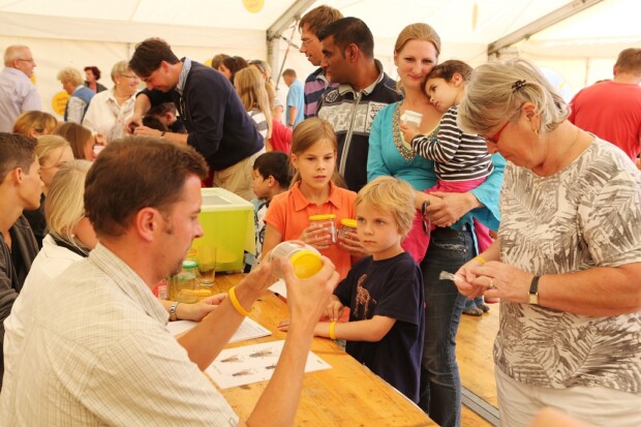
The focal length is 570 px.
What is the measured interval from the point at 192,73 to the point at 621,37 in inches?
270

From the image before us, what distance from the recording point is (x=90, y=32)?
779 centimetres

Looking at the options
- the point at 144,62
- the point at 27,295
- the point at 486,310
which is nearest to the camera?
the point at 27,295

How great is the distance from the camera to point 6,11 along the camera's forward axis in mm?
7176

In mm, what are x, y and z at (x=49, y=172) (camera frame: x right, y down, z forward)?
(-1524, -232, 3201)

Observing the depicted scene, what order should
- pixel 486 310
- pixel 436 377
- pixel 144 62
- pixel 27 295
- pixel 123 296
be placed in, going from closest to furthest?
pixel 123 296, pixel 27 295, pixel 436 377, pixel 144 62, pixel 486 310

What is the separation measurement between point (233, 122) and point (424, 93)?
169 cm

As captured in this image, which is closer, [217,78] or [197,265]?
[197,265]

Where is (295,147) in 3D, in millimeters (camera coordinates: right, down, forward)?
(-117, -306, 2641)

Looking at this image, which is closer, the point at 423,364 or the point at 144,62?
the point at 423,364

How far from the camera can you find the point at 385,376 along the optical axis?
6.92ft

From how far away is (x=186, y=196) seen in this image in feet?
3.77

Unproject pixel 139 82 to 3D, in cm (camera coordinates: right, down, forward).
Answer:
(-177, -128, 555)

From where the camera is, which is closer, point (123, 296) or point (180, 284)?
point (123, 296)

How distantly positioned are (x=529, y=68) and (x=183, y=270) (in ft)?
5.32

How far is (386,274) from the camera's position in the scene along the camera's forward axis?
2121 mm

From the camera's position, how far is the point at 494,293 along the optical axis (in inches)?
61.7

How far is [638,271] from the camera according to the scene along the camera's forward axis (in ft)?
4.58

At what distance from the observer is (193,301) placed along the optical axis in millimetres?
2389

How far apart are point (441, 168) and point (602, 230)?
1100 millimetres

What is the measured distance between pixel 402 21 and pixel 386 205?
7.41 metres

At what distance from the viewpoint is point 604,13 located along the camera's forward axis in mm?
8195

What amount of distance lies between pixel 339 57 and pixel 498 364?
1.66 m
